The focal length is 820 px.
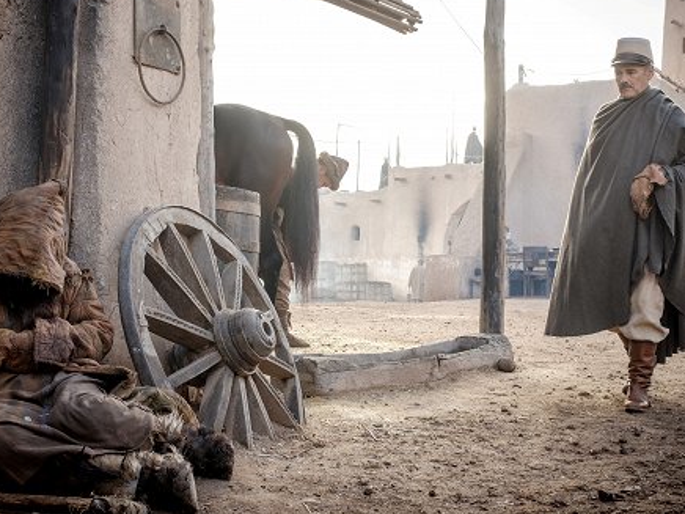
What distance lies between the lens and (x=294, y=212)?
259 inches

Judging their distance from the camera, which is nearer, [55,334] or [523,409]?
[55,334]

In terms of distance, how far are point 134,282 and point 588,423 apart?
2.31m

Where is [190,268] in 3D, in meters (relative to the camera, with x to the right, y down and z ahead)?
(-0.67, 0.05, 3.57)

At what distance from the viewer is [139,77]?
3.80 meters

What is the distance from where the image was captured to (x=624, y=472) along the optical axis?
3.13 m

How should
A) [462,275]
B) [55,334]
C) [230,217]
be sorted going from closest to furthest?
[55,334] → [230,217] → [462,275]

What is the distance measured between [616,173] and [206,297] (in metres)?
2.51

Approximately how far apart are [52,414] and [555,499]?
1641 mm

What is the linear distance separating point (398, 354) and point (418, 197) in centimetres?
2595

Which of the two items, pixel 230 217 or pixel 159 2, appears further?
pixel 230 217

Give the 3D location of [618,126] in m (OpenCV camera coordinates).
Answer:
(1.59, -0.76, 4.82)

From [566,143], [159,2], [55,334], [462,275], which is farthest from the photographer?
[566,143]

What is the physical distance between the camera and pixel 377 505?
272 centimetres

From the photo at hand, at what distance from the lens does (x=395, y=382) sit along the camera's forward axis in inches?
201

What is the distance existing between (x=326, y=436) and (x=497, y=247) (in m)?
3.47

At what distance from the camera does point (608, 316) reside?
4.56 metres

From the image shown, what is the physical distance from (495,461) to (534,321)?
25.2 feet

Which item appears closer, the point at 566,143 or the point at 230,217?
the point at 230,217

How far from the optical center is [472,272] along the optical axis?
19742 mm

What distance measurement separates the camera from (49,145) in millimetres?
3390

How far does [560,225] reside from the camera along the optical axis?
77.4 feet

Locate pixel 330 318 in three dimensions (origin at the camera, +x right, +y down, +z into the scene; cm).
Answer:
(-15, 75, 1012)
